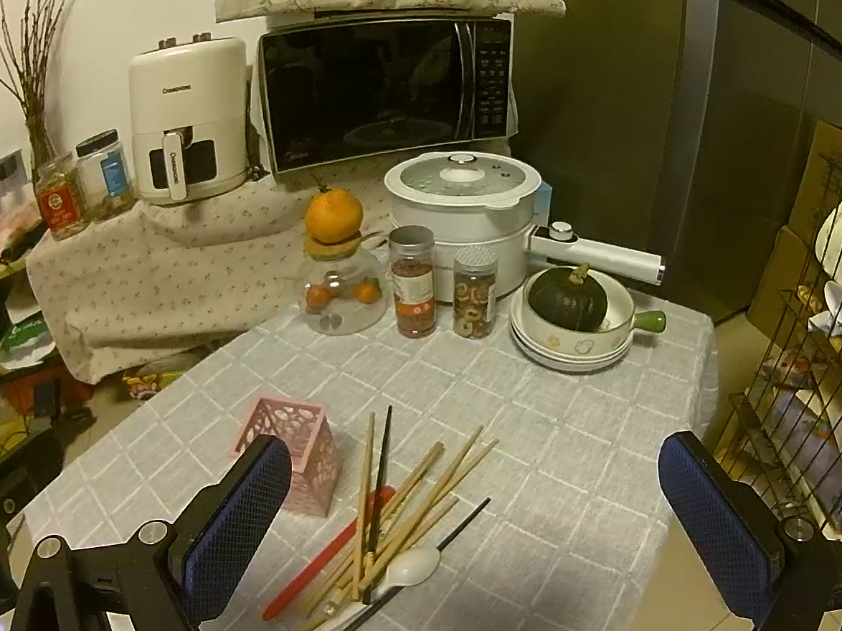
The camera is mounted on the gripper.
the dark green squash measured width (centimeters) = 10.0
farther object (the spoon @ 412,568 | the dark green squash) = dark green squash
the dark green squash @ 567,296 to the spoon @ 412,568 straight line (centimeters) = 35.7
